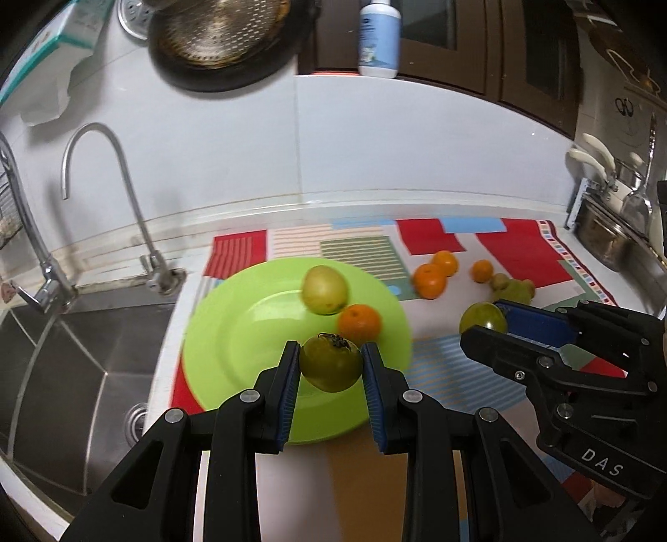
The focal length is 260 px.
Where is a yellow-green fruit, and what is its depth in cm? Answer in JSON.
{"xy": [325, 287], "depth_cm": 24.5}
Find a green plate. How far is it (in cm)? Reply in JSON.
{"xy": [239, 330], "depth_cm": 25.1}
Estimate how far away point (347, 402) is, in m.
0.186
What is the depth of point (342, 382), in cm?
10.8
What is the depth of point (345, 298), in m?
0.258
